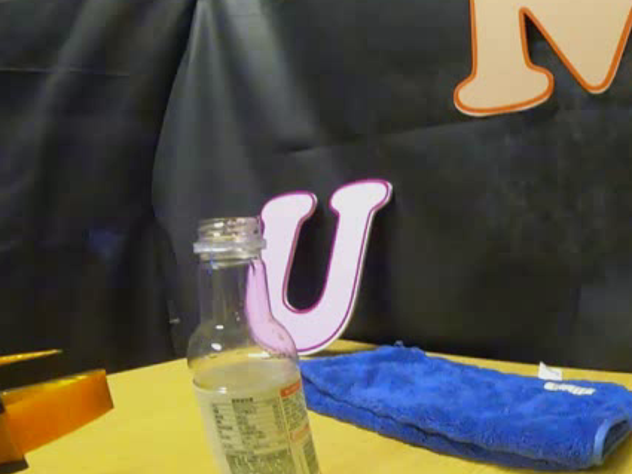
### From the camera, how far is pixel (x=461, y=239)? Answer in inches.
25.7 inches.

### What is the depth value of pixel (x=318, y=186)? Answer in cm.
85.9 centimetres.

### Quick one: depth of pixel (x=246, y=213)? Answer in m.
1.019 metres.

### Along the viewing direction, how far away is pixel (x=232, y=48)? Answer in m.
1.061 metres.

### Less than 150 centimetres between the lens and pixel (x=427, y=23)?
Yes.

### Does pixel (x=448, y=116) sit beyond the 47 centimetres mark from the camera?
Yes.

